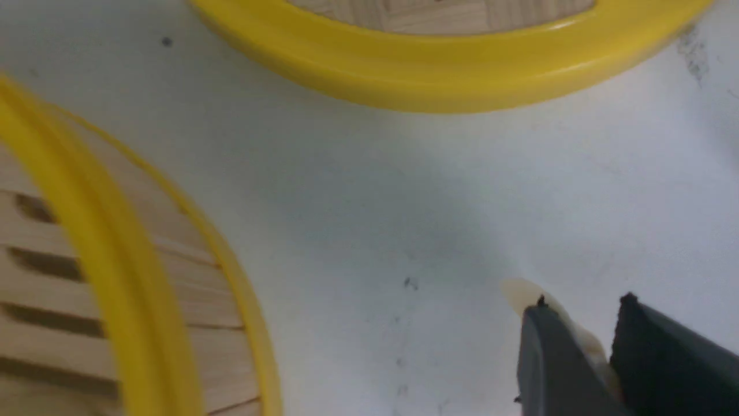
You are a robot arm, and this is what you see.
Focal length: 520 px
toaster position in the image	not found
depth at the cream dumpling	6.0 in
